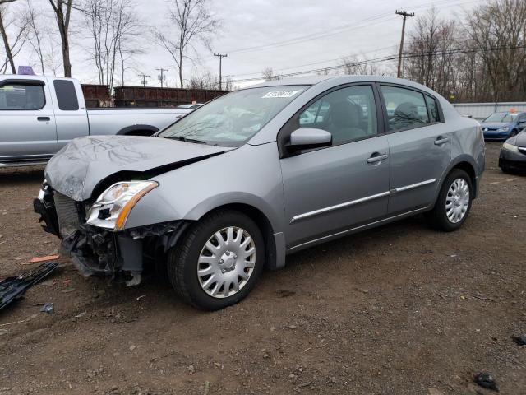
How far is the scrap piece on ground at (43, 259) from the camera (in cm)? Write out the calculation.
Endpoints: (28, 261), (59, 257)
Actual size ≈ 29.5 cm
Size in the image = √((59 - 28)² + (261 - 257)²) = 31 px
Focal length ≈ 430 px
Depth = focal length · actual size / size in the image = 430 · 29.5 / 31 = 409.2 cm
